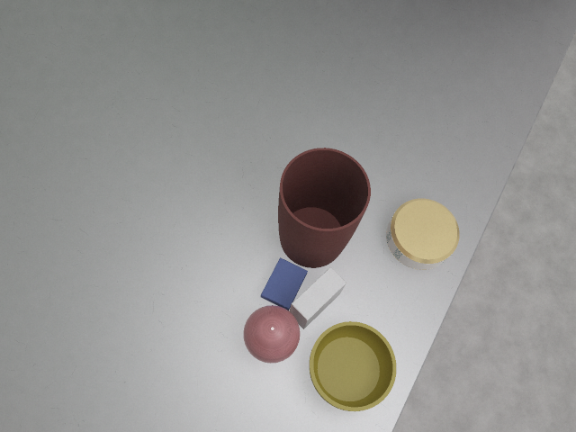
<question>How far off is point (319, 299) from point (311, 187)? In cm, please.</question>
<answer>Approx. 14cm.</answer>
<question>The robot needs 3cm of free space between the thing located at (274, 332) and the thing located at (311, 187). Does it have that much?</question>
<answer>Yes.</answer>
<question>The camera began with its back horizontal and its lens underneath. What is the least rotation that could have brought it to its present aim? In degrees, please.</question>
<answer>Approx. 22 degrees.</answer>
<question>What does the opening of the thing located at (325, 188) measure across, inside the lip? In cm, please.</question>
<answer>Approx. 9cm.</answer>
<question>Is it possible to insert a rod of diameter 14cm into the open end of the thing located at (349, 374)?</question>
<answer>No.</answer>
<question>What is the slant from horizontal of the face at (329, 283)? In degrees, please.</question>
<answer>Approx. 0 degrees.</answer>
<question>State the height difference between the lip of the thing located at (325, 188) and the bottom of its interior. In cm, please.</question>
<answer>Approx. 15cm.</answer>
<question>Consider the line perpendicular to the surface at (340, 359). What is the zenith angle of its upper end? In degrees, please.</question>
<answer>Approx. 0 degrees.</answer>
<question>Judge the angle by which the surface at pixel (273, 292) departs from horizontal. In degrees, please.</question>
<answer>Approx. 0 degrees.</answer>
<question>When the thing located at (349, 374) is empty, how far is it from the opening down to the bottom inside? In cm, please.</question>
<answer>Approx. 3cm.</answer>
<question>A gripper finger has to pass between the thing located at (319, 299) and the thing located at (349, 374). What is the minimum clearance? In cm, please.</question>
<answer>Approx. 2cm.</answer>
